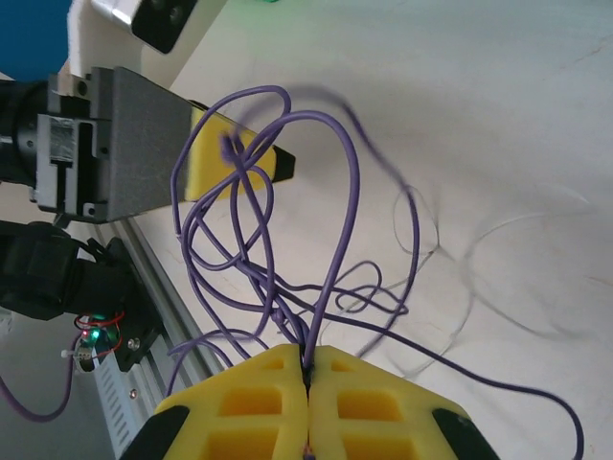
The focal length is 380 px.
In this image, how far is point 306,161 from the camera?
0.359m

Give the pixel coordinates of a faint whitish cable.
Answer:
[513,218]

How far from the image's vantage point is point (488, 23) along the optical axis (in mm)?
292

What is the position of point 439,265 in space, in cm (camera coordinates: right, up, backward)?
(8.9, -2.4, -24.8)

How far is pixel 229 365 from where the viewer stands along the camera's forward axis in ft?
1.059

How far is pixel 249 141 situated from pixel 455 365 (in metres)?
0.175

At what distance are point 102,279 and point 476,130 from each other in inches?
15.79

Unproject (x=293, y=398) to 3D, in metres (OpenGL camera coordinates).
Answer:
(-0.002, -0.030, -0.066)

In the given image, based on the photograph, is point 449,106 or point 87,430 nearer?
point 449,106

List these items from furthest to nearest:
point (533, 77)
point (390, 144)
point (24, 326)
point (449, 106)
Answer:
point (24, 326) > point (390, 144) > point (449, 106) > point (533, 77)

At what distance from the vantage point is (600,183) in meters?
0.210

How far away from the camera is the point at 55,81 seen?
6.08 inches

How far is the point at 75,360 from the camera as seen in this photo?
46.9cm

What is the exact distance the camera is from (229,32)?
0.560 meters

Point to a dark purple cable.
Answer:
(337,191)

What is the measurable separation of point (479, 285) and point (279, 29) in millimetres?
406

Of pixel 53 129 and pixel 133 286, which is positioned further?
pixel 133 286

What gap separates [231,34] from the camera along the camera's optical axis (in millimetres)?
552

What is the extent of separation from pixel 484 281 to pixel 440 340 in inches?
1.78
